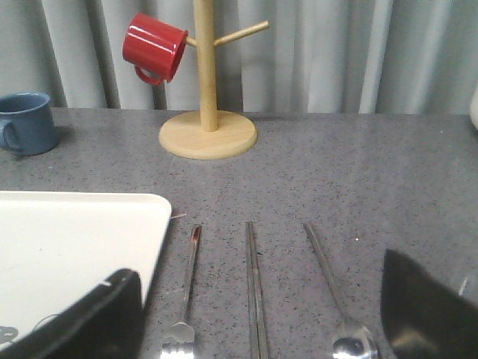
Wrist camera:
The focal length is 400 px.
> As the picture shows it, must the spoon at (355, 348) be moved right or left so that it lines up with the unmoving gripper?
left
> which is farther from the gripper fingertips, the white plate at (63, 241) or the fork at (177, 356)?
the white plate
> In the image, does the spoon at (355, 348) appear up or down from the white plate at (63, 241)?
down
> Does a forward translation of 0.088 meters carry the gripper's fingertips past the point level with the spoon at (355, 348)?
no
